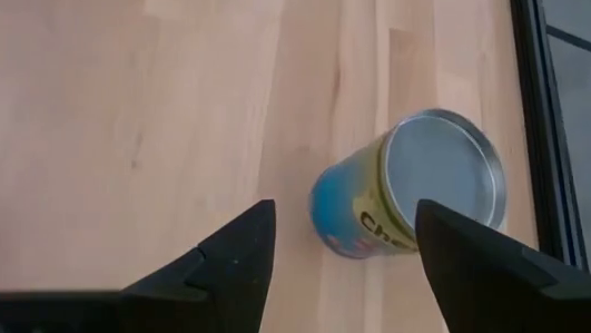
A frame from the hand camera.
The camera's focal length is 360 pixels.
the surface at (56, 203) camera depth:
19.9cm.
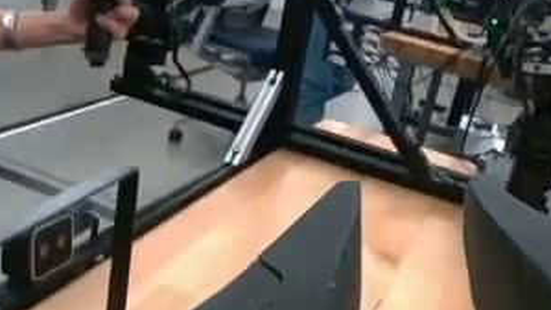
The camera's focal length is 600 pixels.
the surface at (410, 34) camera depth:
216.1cm.
